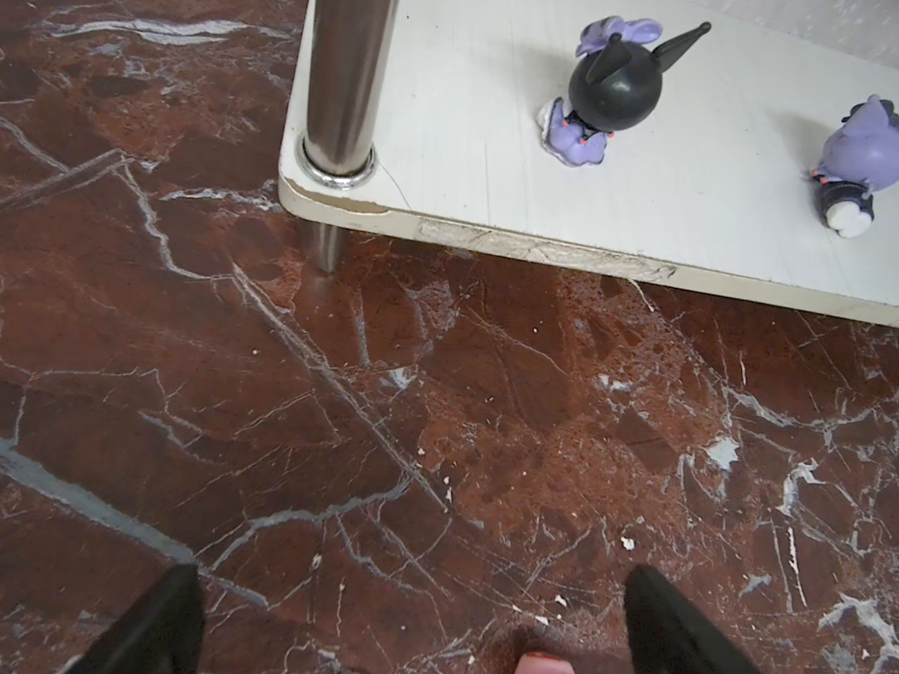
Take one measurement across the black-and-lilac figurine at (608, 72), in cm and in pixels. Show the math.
True size ≈ 3.7 cm
Opposite edges: (577, 50), (655, 106)
Size in the image = √((655 - 577)² + (106 - 50)²) = 96 px
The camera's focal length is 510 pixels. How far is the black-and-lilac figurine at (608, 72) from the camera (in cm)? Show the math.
Depth = focal length × true size / size in the image = 510 × 3.7 / 96 = 19.7 cm
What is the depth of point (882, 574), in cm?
25.7
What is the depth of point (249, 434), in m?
0.21
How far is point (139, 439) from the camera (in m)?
0.20
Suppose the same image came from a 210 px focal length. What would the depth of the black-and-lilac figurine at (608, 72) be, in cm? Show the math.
Depth = focal length × true size / size in the image = 210 × 3.7 / 96 = 8.1 cm
